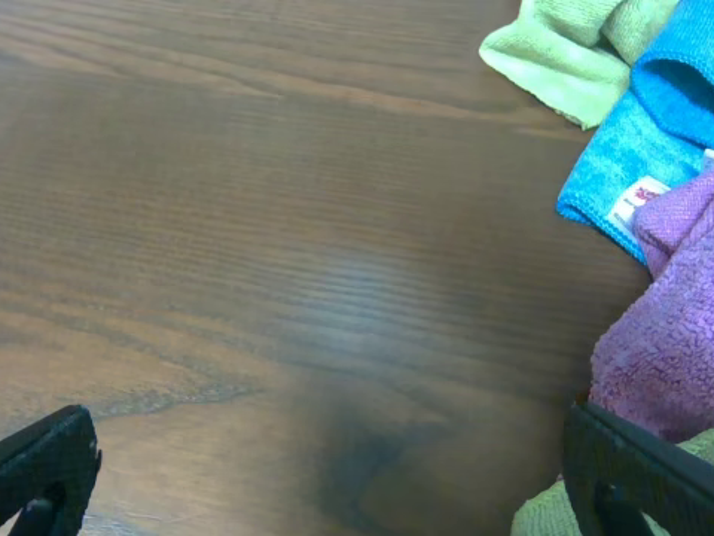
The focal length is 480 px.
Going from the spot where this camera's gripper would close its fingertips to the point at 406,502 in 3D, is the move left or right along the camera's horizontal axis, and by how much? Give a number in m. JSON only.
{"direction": "right", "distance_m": 0.026}

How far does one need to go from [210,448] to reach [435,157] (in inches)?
7.61

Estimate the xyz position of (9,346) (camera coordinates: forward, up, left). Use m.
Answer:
(0.199, -0.034, 0.152)

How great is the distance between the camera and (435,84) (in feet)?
1.034

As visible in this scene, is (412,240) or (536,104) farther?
(536,104)

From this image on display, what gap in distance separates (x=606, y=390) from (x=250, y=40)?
29.7 centimetres

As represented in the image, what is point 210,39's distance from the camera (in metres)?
0.325

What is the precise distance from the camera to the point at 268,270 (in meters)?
0.231

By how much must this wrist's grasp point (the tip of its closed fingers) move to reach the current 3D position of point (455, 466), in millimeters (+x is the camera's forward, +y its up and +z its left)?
(96, -43, -46)

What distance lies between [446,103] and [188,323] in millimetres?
206

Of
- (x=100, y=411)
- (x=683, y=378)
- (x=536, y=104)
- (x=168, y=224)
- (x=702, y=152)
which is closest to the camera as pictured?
(x=683, y=378)

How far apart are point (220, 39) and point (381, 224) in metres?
0.187

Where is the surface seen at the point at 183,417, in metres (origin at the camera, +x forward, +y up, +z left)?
(0.191, -0.061, 0.070)

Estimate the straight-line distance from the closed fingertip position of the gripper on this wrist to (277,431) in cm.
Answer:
10.5

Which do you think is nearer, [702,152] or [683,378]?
[683,378]

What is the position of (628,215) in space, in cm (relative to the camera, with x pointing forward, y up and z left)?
(25.0, 2.6, -13.5)

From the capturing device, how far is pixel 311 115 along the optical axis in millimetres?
291

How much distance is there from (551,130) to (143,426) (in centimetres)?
27.4

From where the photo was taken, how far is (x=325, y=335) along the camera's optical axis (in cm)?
21.5

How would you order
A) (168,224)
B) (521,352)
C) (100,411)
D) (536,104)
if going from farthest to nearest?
(536,104) > (168,224) > (521,352) > (100,411)

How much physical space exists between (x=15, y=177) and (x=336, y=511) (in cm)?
23.7

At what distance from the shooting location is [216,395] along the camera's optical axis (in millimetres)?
197

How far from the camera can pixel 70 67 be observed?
29.9 cm

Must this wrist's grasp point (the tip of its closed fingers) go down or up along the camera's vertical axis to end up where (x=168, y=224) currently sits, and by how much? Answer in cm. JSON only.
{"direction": "up", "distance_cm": 5.7}

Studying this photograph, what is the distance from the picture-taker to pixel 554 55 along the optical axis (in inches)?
12.03

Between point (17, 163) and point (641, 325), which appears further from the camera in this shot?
point (17, 163)

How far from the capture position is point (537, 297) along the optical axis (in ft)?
0.773
